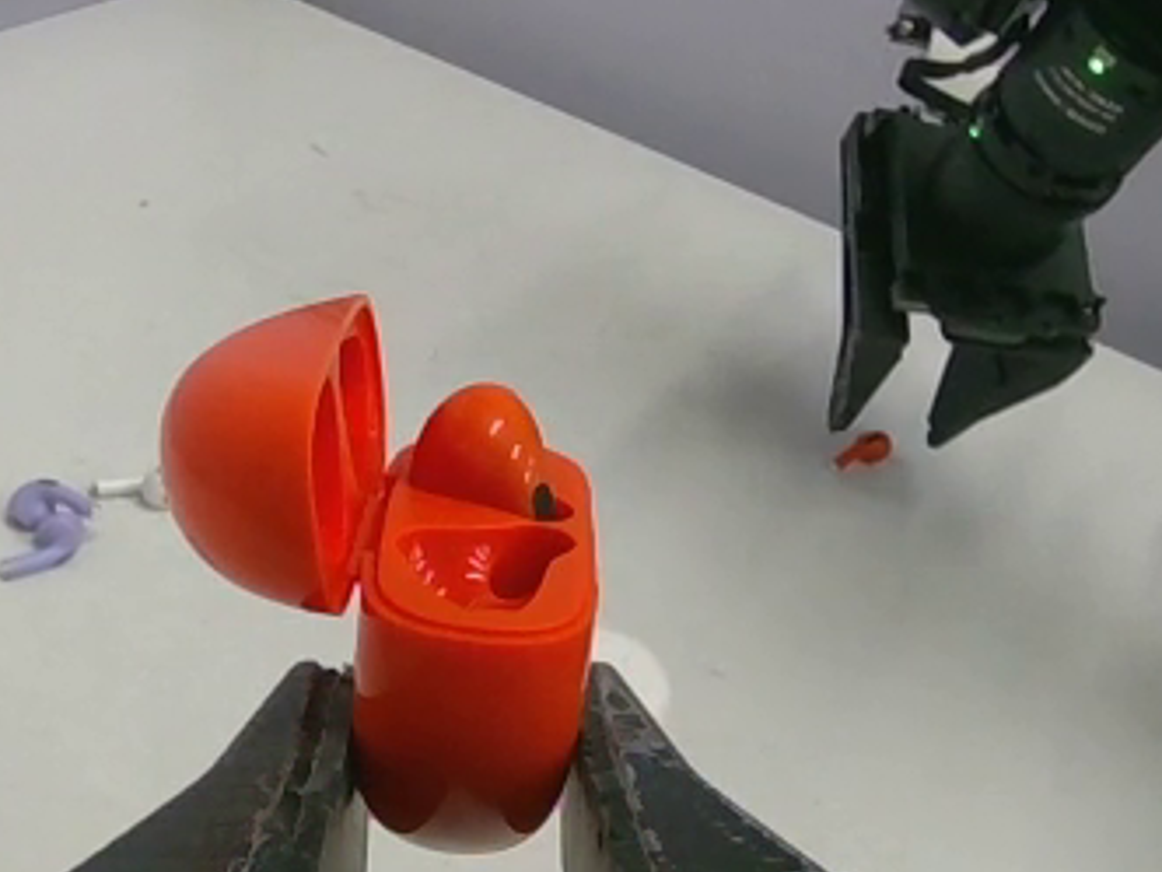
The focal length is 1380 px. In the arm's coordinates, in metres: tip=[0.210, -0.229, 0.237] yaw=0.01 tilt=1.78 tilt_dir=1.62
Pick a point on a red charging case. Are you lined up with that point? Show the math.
Red charging case: pixel (470, 541)
Where the gripper would land if lowered straight down: (468, 694)
Offset right in the image ~ -0.004 m
Offset up in the image ~ -0.009 m (measured in the arm's xy plane; from this camera angle, the point appears above the landing spot)
Image right, in the arm's axes = (cos(yaw), sin(yaw)) = (cos(0.01), sin(0.01)) = (1.000, 0.010)
Image up, in the arm's axes = (-sin(yaw), cos(yaw)) = (-0.010, 1.000)
Move = offset right * image right + offset up * image up = -0.004 * (1.000, 0.010) + (-0.009) * (-0.010, 1.000) = (-0.004, -0.009) m
Goal = tip + move = (0.210, -0.229) + (-0.004, -0.009) = (0.206, -0.238) m
Distance to move = sqrt((-0.004)**2 + (-0.009)**2) = 0.010 m
Lined up (within 0.02 m)? 0.010 < 0.02, so yes
